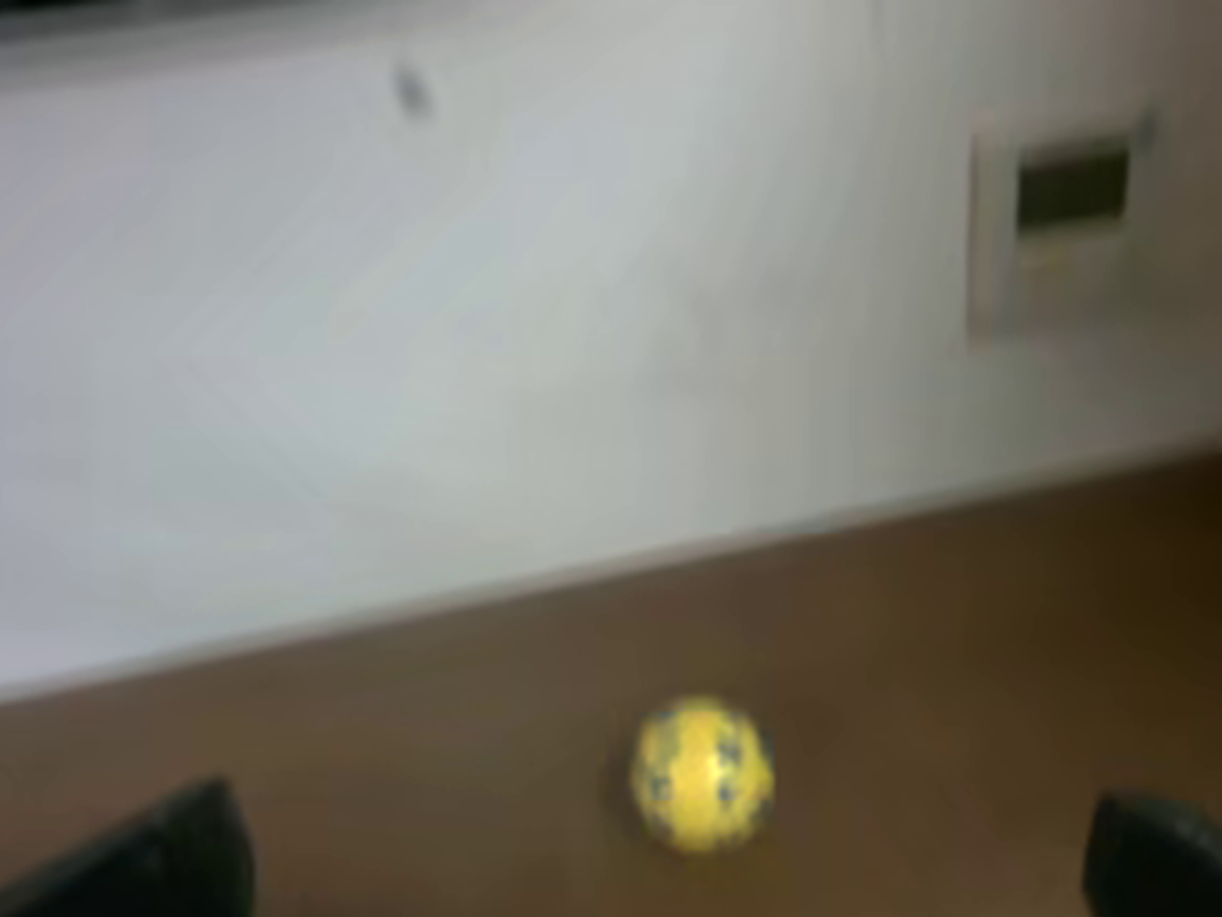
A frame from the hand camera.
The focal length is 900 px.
Looking at this photo, what's the depth of the ball @ column 701, row 768 in cm?
39.6 cm

Looking at the picture, what's the actual width of the ball @ column 701, row 768 in cm?
6.4 cm

